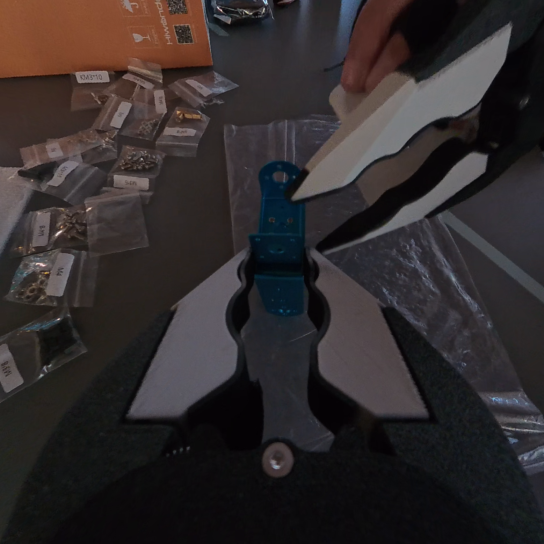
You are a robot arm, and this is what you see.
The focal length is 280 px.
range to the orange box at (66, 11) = 26.4 centimeters
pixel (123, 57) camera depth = 30.1 centimeters
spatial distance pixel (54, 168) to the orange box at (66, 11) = 14.8 centimeters
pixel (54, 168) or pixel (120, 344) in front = pixel (120, 344)
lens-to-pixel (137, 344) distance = 8.1 centimeters
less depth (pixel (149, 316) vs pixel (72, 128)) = pixel (149, 316)
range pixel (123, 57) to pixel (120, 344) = 29.6 centimeters
